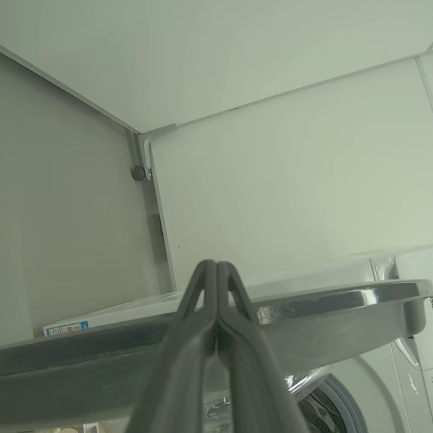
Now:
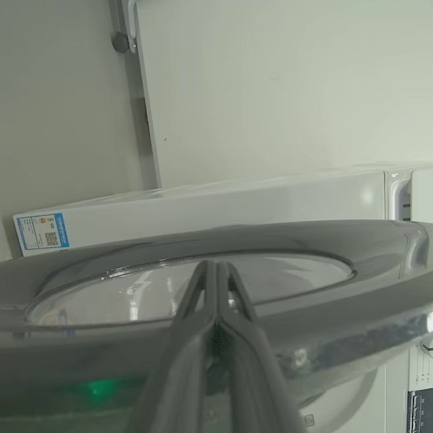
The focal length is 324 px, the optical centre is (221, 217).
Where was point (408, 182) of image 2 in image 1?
[393, 266]
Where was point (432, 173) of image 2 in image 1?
[413, 256]
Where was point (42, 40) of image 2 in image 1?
[74, 175]
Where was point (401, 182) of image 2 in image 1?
[387, 267]
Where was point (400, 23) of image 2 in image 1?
[370, 131]
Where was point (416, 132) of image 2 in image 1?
[406, 218]
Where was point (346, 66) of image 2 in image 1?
[331, 170]
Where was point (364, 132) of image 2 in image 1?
[358, 223]
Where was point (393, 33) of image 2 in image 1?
[365, 140]
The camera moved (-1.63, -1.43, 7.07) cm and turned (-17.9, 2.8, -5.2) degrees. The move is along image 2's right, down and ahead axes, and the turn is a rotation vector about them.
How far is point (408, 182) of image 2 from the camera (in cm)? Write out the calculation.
Same point in image 1: (393, 266)
Lens distortion: small
With the camera's turn undone = (393, 266) rotated by (17.9, -2.8, 5.2) degrees = (372, 178)
Disparity in x = 372 - 408 = -36 px
Pixels from centre = 372 - 221 = 151 px
Depth = (focal length * move right - pixels from centre * move ahead) / disparity = (324 * (-1.63) - 151 * 7.07) / (-36) = (-528.12 - 1067.57) / (-36) = -1595.69 / (-36) = 44.3 cm
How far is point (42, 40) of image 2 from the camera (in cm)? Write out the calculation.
Same point in image 1: (74, 175)
Lens distortion: too large to triangulate
Estimated depth ~ 77.7 cm
